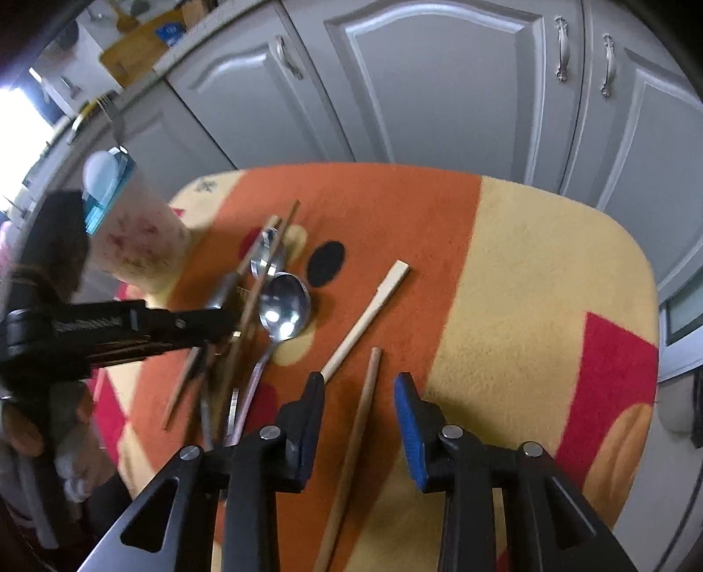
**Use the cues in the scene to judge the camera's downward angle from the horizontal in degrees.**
57

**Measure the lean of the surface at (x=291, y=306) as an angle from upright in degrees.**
67

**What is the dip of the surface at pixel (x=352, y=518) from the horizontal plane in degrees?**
0

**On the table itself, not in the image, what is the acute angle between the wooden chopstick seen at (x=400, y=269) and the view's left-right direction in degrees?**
51

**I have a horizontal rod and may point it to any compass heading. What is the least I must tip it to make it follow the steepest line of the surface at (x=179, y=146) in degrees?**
89

